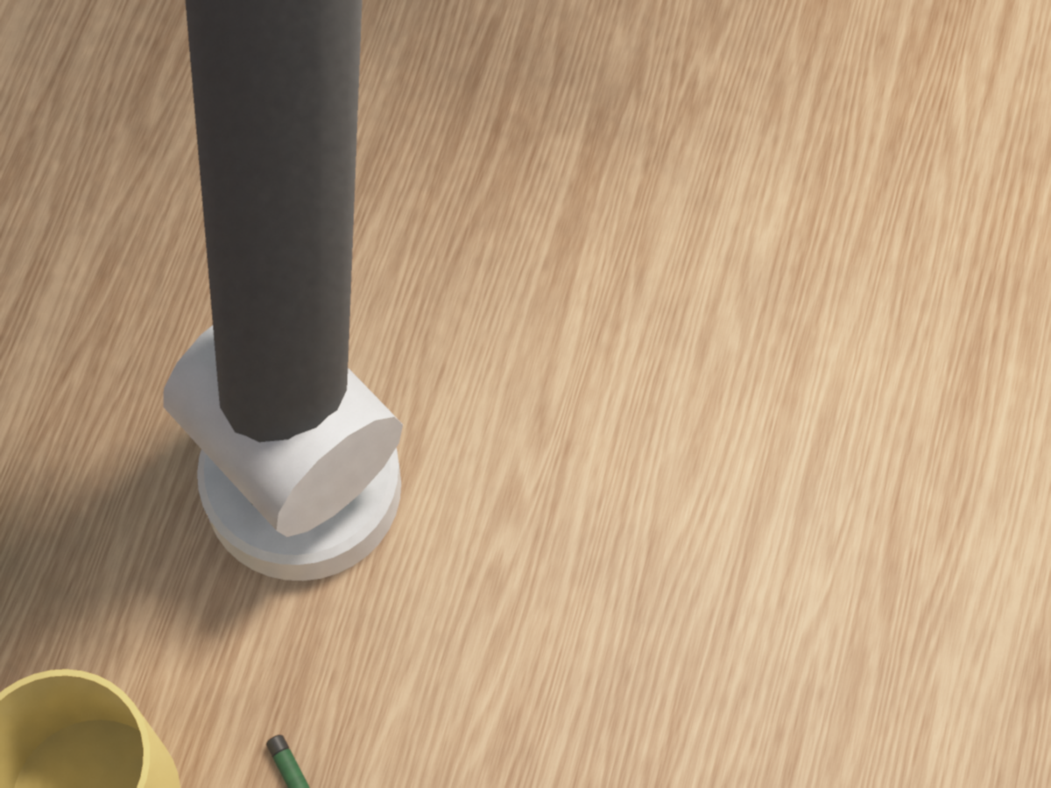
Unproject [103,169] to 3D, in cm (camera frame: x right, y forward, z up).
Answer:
(-24.6, 114.3, 13.1)

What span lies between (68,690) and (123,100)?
1.250 ft

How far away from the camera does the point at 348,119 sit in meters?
0.73

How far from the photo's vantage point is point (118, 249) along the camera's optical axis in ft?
3.68

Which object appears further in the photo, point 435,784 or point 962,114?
point 962,114

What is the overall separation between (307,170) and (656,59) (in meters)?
0.48

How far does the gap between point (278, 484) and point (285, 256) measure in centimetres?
17.6

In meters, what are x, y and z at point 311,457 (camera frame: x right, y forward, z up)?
(-0.101, 0.919, -0.030)

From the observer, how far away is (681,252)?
1.12m

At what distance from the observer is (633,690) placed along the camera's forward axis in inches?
40.23

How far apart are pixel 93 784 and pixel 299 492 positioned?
20.1 centimetres

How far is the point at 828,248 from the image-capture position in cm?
112.5

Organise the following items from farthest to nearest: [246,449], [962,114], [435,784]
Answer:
[962,114] → [435,784] → [246,449]

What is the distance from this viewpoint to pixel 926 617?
1038 mm

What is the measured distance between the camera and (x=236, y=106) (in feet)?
2.29

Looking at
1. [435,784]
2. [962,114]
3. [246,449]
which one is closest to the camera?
[246,449]

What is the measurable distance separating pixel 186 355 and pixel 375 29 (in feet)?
1.05

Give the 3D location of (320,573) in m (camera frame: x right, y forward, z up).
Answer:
(-0.108, 1.034, -0.095)

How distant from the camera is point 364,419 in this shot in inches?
36.68

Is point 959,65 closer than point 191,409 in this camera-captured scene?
No

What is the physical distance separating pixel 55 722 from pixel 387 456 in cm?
21.8

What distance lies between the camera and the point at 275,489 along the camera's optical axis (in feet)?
3.04
